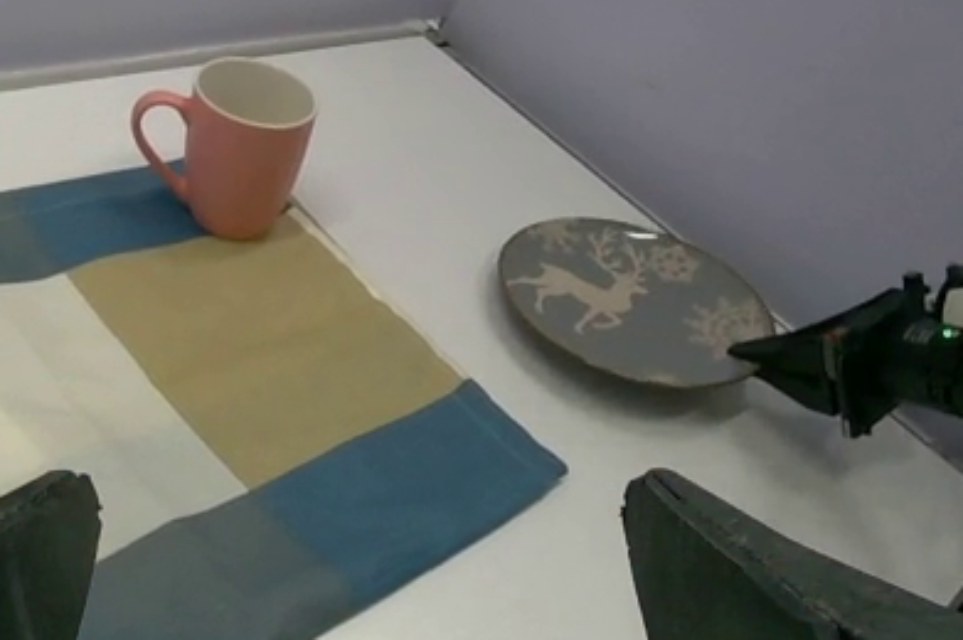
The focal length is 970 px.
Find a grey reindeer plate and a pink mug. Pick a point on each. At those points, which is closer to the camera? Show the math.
Grey reindeer plate: pixel (634, 301), depth ≈ 75.1 cm
Pink mug: pixel (247, 114), depth ≈ 65.1 cm
Depths: 65.1 < 75.1
Closer: pink mug
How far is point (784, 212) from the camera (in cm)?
84.4
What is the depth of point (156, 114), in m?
0.751
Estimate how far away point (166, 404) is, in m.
0.550
